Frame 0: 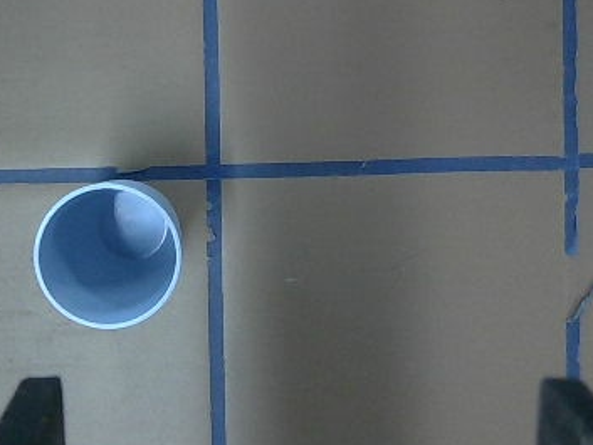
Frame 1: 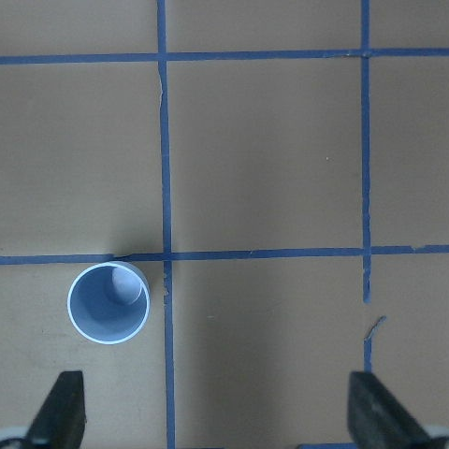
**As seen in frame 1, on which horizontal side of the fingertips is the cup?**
left

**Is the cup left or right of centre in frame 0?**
left

